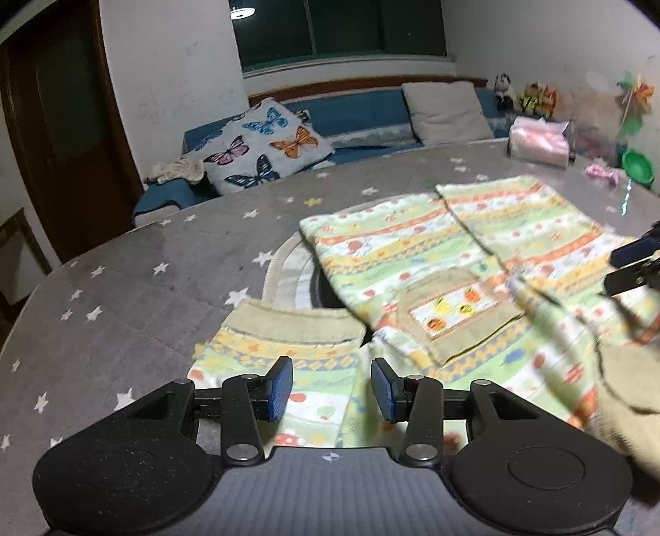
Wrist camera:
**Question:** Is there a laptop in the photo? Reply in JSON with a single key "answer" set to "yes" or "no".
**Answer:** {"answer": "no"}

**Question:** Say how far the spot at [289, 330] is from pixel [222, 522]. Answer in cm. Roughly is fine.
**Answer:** 18 cm.

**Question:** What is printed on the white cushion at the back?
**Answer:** butterflies

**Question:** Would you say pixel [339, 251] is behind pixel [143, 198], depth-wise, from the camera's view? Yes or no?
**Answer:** No.

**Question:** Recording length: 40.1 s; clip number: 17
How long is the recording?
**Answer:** 40.1 s

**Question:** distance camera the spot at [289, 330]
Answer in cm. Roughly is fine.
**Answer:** 22 cm.

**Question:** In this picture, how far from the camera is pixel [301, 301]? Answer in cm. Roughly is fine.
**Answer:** 24 cm.

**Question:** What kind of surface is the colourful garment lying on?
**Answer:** a grey covered table

